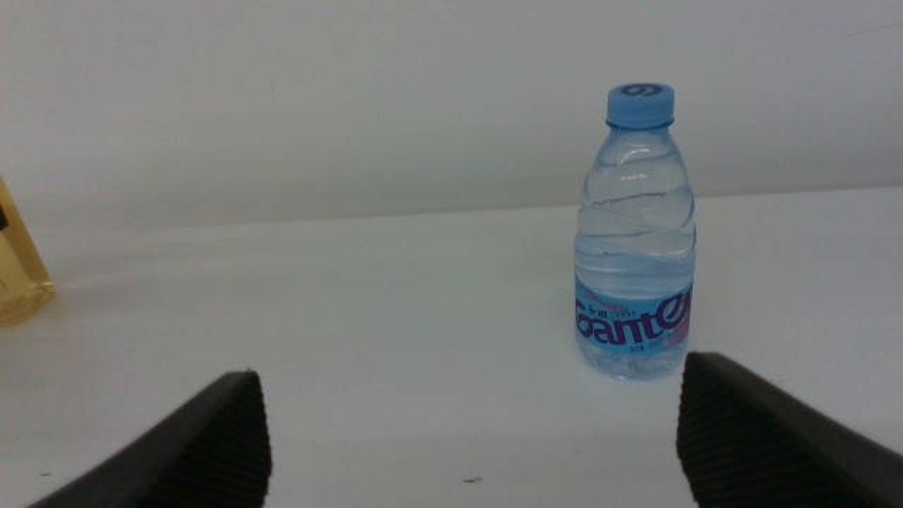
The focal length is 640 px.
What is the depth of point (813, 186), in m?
0.65
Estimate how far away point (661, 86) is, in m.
0.32
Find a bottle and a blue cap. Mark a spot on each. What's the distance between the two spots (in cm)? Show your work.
Bottle: pixel (635, 244), depth ≈ 32.8 cm
Blue cap: pixel (641, 100), depth ≈ 30.6 cm
Offset across the image ≈ 6.8 cm
Depth offset = 32.8 − 30.6 = 2.2 cm
Total distance = √(offset across the image² + depth offset²) = √(6.8² + 2.2²) = 7.1 cm
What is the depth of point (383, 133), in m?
0.63
